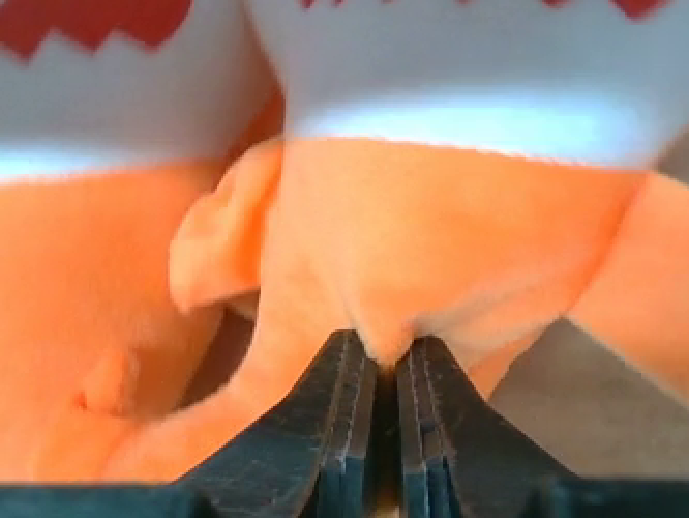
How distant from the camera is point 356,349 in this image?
0.430 ft

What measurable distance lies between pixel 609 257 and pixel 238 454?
0.08 m

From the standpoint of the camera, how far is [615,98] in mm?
134

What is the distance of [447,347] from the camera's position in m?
0.14

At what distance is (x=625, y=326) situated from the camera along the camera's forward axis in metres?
0.14

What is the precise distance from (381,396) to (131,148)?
89 mm

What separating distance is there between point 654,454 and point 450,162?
0.09 m

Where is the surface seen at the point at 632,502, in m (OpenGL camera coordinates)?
(0.012, -0.010, -0.032)

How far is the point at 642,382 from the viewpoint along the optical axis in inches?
7.36

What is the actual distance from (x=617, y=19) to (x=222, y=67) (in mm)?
92

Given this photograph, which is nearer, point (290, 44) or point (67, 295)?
point (290, 44)

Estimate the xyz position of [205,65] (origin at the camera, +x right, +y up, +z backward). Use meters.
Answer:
(-0.031, 0.044, -0.185)

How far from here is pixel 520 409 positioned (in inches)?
7.59

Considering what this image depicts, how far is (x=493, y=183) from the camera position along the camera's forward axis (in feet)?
0.44

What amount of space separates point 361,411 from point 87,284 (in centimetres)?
9.4

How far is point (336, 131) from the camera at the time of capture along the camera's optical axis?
0.14 m

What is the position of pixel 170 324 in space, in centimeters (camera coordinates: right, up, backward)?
(-3.8, -1.4, -18.2)

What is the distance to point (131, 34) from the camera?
0.18m

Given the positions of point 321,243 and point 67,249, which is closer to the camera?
point 321,243

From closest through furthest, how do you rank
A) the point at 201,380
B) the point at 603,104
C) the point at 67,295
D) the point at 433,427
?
the point at 433,427, the point at 603,104, the point at 67,295, the point at 201,380

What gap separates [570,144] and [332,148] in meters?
0.04

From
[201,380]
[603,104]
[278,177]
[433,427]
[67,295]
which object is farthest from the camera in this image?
[201,380]

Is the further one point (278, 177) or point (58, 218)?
point (58, 218)
